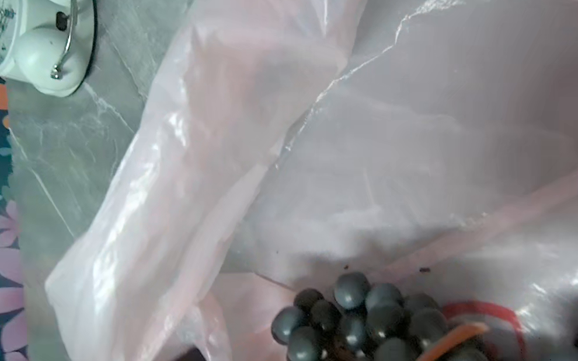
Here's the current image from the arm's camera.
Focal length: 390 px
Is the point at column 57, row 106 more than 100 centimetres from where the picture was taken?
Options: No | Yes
No
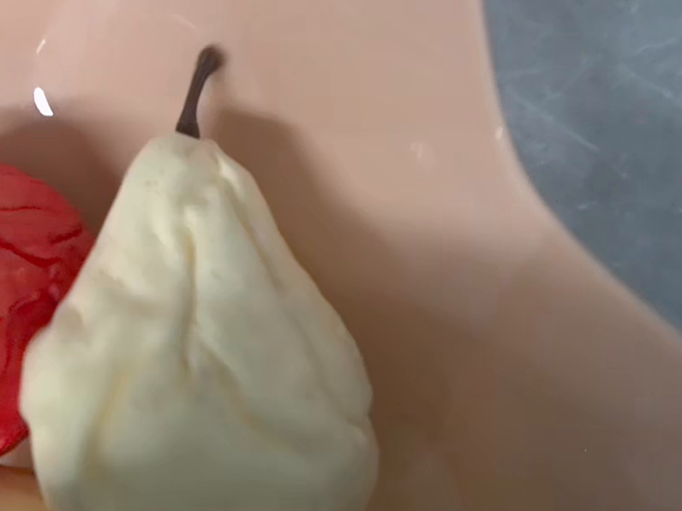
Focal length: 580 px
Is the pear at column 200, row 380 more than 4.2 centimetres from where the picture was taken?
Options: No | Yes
Yes
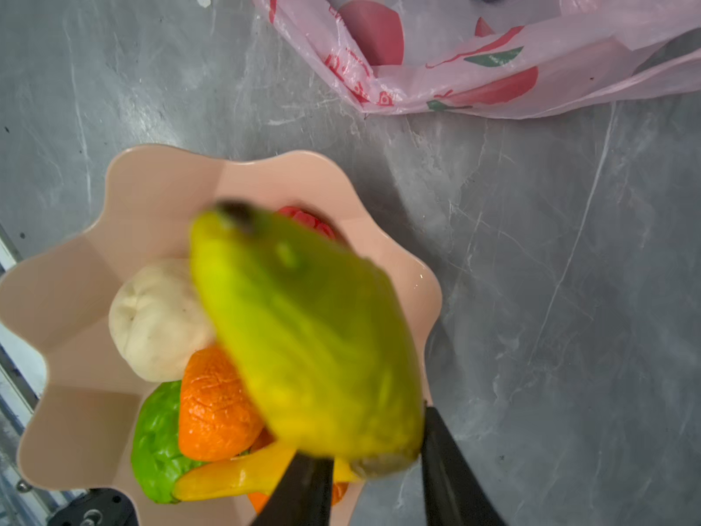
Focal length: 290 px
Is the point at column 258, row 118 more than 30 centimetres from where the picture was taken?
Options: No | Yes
No
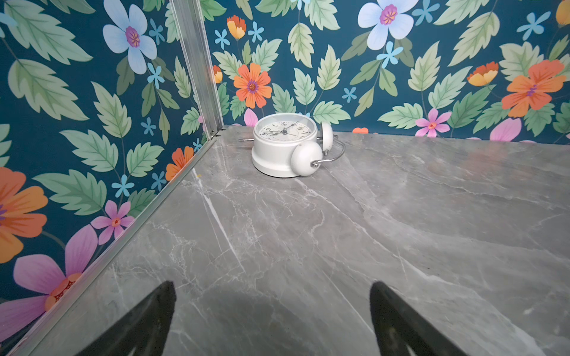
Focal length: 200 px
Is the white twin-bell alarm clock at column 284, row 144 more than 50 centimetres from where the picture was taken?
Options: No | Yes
No
